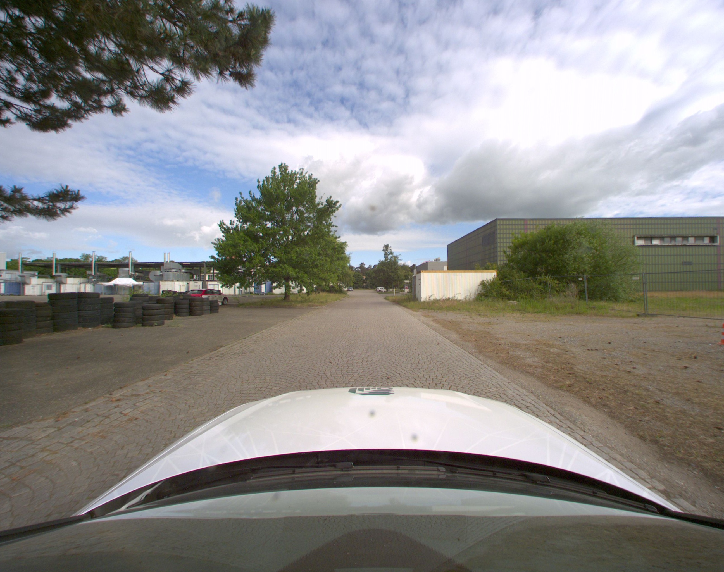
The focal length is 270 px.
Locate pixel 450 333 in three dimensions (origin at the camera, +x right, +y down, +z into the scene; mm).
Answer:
(2799, 1613, 9109)

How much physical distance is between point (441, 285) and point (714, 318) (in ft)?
44.9

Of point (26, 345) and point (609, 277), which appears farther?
point (609, 277)

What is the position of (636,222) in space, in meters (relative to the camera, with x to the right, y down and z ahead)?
(35.62, -8.02, 35.74)

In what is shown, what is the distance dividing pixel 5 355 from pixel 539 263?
28108mm

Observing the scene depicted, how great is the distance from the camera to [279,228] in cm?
2303

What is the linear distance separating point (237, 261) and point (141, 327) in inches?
403

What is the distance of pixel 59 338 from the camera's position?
832cm

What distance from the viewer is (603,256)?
65.2 feet

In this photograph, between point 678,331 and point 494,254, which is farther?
point 494,254

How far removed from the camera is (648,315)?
40.1 feet

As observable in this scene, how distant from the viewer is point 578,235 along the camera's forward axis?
790 inches

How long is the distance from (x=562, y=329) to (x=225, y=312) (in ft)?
58.5

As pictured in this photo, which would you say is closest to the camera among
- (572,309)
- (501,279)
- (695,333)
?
(695,333)

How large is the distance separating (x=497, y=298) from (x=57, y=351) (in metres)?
21.9

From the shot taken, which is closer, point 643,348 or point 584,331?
point 643,348

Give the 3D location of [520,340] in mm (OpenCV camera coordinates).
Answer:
(4300, 1542, 7600)

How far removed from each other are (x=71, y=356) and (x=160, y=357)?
2.17m

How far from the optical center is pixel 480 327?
33.1 feet

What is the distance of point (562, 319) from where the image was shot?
39.1 ft

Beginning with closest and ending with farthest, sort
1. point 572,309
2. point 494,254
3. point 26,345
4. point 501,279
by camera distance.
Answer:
point 26,345
point 572,309
point 501,279
point 494,254

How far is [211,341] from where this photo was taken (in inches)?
311

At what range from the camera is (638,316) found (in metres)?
12.1
